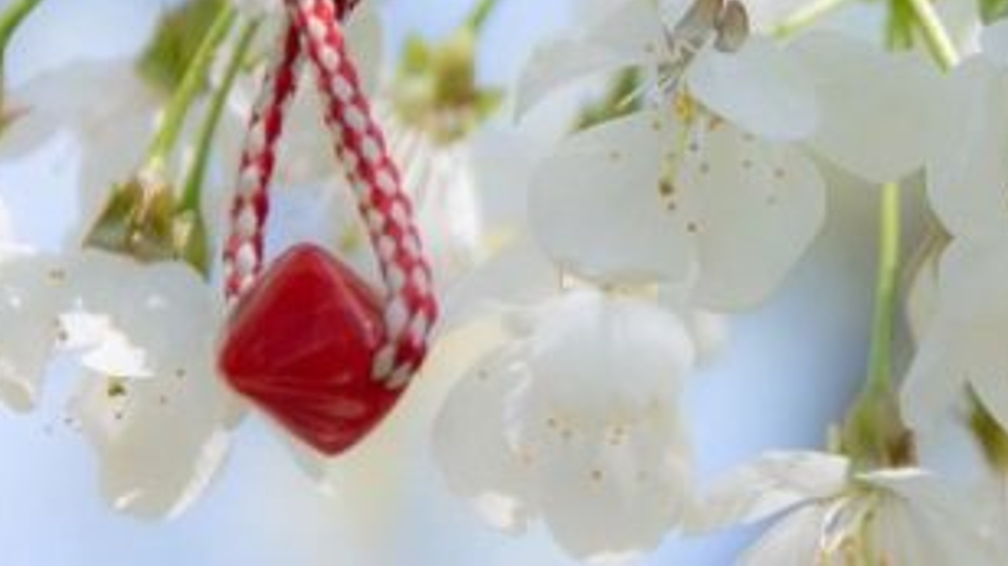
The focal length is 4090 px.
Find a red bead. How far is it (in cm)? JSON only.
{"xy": [309, 348], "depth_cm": 28.0}
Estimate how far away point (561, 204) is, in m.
0.304
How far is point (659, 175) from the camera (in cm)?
30.6
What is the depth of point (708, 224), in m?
0.306
